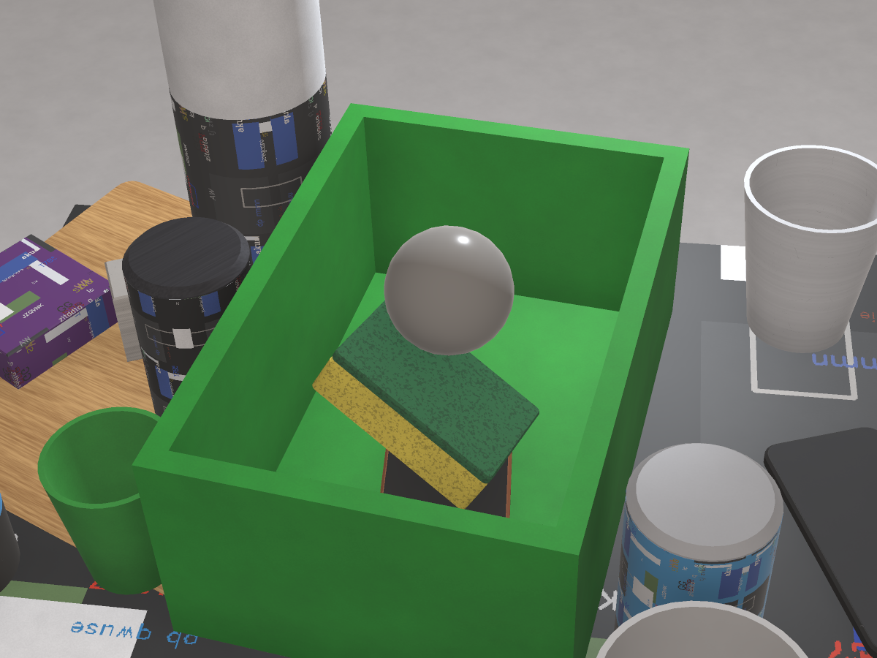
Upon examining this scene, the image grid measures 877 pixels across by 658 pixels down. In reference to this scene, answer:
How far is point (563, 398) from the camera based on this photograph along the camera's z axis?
32.04 inches

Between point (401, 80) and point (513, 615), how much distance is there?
2.093 metres

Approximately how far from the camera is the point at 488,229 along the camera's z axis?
2.806 ft

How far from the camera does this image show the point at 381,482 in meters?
0.769

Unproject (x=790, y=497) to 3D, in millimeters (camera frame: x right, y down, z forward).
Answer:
(185, 89, 746)

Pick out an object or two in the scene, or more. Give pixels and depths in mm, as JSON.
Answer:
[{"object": "box", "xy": [47, 308], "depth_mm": 848}, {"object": "cup", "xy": [804, 262], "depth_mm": 785}]

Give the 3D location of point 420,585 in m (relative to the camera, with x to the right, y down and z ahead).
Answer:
(-0.008, 0.112, 0.622)

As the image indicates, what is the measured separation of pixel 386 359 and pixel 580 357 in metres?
0.158

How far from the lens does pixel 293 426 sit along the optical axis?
2.606ft

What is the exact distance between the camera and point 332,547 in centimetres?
62.2

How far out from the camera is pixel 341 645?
67.0 centimetres

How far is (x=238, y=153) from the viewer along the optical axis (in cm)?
77.8

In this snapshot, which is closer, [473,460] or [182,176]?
[473,460]

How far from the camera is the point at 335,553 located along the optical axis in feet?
2.049

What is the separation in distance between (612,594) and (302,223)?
25.1 centimetres

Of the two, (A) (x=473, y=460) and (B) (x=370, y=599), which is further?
(A) (x=473, y=460)

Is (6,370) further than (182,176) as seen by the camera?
No

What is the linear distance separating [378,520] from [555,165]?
0.946 feet
